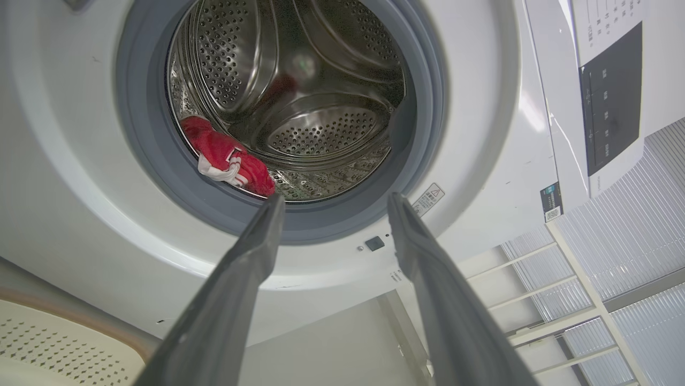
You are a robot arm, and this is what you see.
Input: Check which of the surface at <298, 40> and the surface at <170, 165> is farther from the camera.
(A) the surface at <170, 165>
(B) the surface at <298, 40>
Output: (B) the surface at <298, 40>
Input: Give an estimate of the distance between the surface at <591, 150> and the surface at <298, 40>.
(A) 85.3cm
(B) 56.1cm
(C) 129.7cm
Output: (B) 56.1cm
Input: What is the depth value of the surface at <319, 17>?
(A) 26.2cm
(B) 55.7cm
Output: (B) 55.7cm
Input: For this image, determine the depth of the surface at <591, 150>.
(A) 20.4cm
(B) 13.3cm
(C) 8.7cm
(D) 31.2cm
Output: (D) 31.2cm
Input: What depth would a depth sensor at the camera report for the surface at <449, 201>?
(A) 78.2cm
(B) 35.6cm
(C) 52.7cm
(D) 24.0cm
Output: (B) 35.6cm
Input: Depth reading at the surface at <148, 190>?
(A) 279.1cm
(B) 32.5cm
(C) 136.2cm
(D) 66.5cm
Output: (B) 32.5cm
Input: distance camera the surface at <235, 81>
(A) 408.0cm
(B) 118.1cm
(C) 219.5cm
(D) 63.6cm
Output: (D) 63.6cm
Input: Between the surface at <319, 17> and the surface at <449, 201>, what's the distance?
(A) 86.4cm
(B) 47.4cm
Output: (B) 47.4cm
